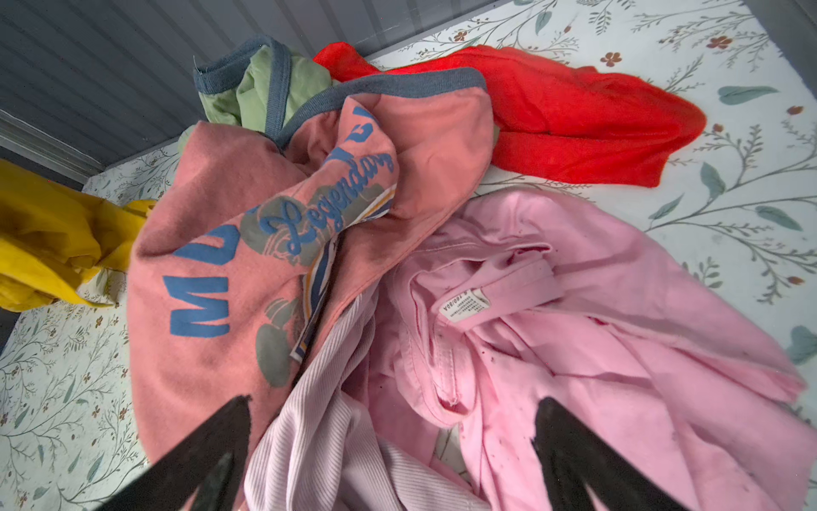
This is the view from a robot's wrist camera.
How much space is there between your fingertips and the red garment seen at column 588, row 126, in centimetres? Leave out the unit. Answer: 24.9
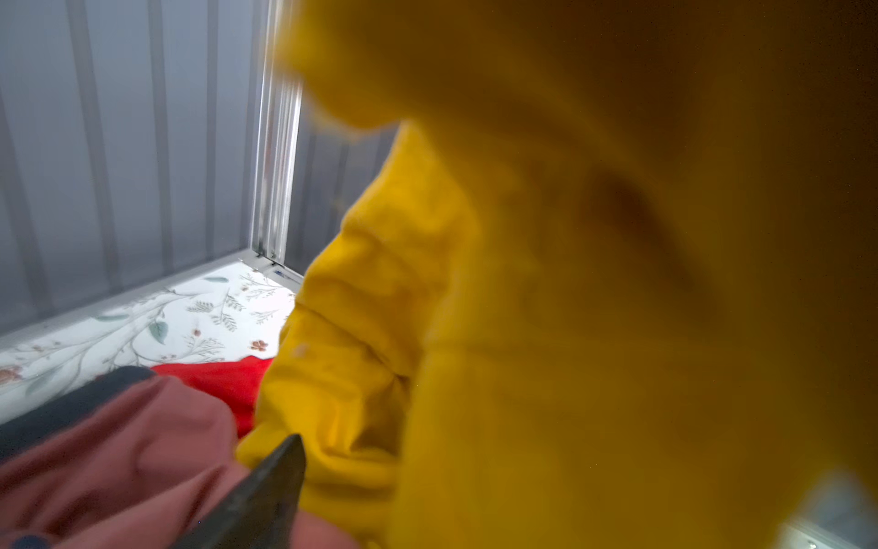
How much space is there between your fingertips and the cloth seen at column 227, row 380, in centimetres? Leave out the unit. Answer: 23.9
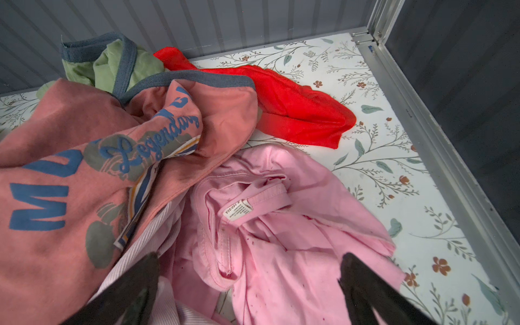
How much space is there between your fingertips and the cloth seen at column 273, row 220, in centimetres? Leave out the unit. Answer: 13.1
